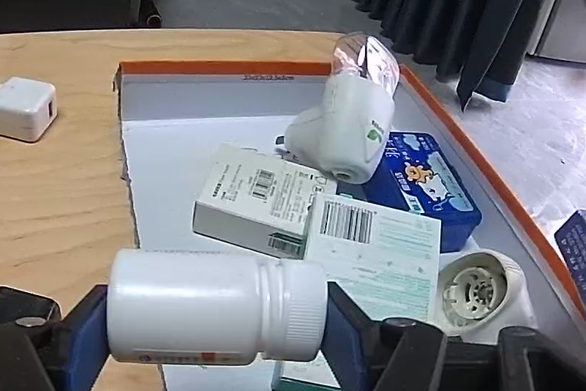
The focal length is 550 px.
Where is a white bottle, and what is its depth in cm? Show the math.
Position in the image: (211, 305)
Edge pixels: (107, 305), (325, 311)
Apparent size = √((325 − 107)² + (311 − 305)²) = 218 px
Physical size ≈ 5.4 cm
Distance = focal length × physical size ÷ apparent size = 550 × 5.4 ÷ 218 = 13.6 cm
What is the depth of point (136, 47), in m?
0.494
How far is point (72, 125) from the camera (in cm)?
39.2
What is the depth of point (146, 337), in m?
0.130
